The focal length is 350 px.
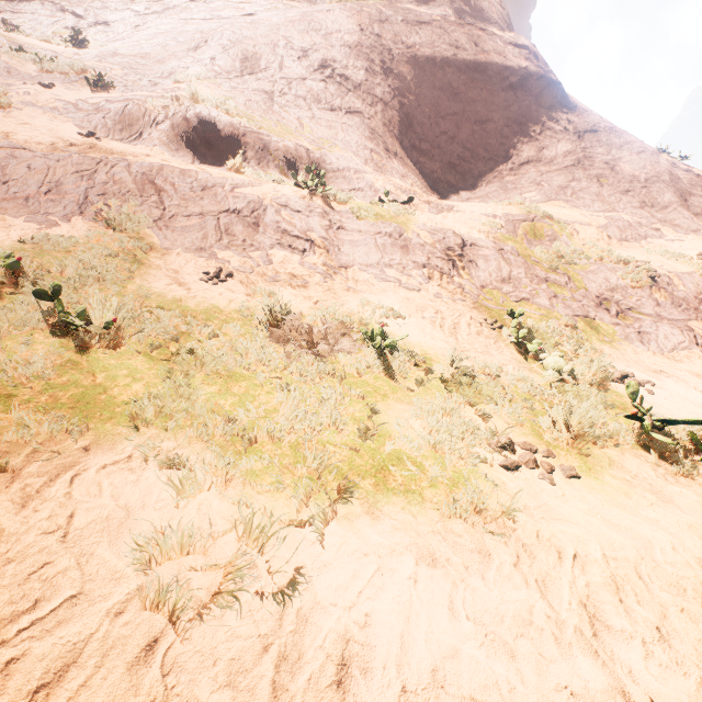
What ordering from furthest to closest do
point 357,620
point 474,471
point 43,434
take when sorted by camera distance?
point 474,471 → point 43,434 → point 357,620

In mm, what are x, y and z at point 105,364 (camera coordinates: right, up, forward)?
(-2199, -123, 3148)

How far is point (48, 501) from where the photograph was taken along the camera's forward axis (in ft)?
6.20

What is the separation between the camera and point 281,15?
45.6 ft

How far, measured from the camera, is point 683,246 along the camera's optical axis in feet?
36.6

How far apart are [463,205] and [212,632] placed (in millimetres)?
10533

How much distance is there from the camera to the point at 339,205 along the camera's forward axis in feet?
24.3

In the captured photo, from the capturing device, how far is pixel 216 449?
2301 mm

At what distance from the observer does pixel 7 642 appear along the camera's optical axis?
1.33 m

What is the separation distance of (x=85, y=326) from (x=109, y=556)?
255cm

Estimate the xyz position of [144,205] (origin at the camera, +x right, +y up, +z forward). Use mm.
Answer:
(-3714, 2611, 6305)

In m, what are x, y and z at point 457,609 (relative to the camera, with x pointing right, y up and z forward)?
(0.55, -1.34, 1.82)

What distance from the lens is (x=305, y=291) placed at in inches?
225

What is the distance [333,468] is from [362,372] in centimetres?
163

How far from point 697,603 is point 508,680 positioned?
1.54 metres

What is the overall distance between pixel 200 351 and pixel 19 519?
1906 mm

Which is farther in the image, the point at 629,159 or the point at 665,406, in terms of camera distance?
the point at 629,159

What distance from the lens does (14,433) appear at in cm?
225

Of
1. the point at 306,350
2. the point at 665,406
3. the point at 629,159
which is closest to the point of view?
the point at 306,350

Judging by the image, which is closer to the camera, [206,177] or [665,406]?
[665,406]

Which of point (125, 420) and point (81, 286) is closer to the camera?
point (125, 420)

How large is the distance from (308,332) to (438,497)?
2.36 meters

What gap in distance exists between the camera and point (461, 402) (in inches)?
154
